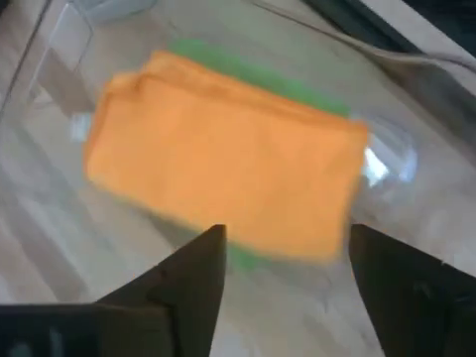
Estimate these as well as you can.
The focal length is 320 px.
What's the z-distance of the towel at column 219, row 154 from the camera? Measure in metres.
Estimated at 0.220 metres.
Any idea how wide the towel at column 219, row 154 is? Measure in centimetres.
10.6 centimetres or so.
